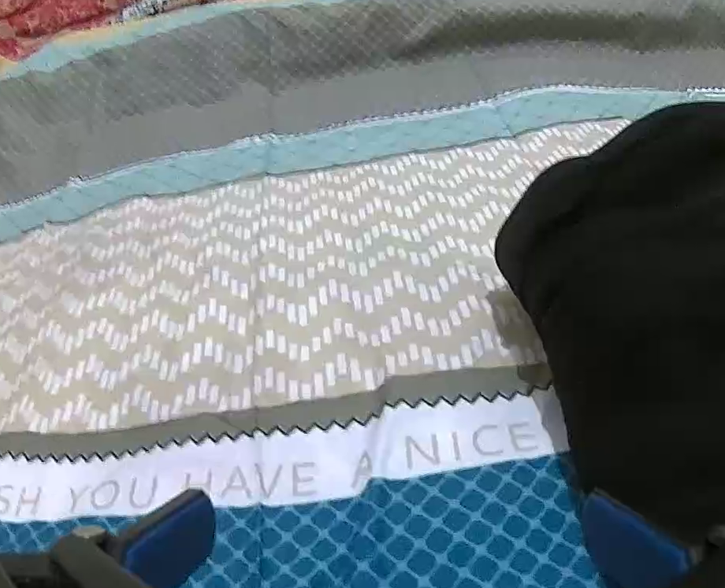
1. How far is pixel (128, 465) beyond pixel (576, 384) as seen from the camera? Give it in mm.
46
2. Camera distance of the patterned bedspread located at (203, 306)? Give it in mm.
373
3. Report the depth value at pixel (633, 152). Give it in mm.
268
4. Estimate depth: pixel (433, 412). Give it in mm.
278
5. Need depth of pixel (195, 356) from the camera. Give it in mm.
339
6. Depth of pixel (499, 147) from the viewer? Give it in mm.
491
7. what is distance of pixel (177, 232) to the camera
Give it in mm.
454
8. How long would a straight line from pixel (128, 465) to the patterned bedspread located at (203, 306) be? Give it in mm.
125
